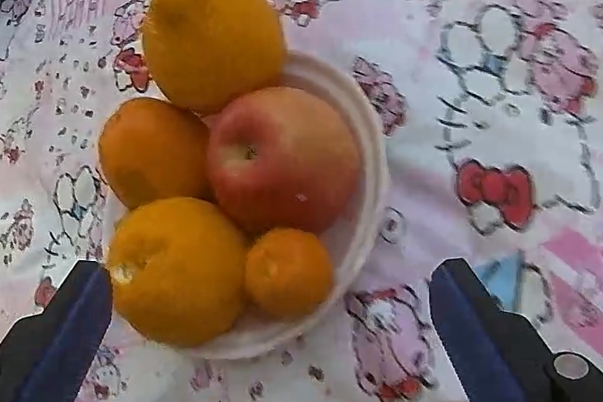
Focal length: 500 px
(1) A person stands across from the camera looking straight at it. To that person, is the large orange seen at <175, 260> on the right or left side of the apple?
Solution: right
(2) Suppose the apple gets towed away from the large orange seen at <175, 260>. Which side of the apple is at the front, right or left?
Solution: right
